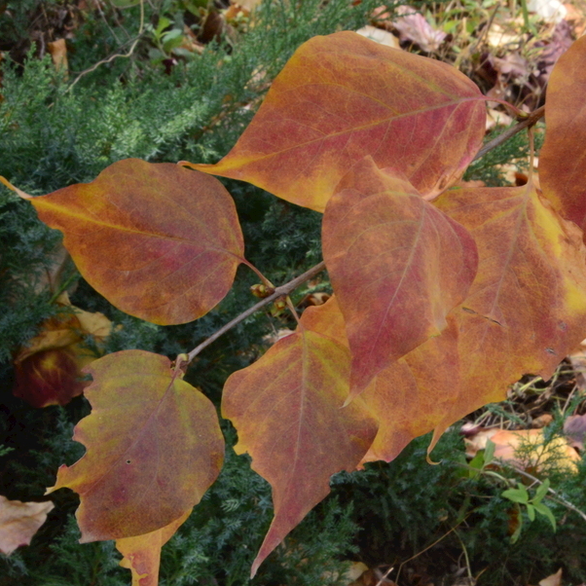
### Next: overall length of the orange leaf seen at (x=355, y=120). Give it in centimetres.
9.3 cm.

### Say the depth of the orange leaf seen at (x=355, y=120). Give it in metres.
0.293 m.

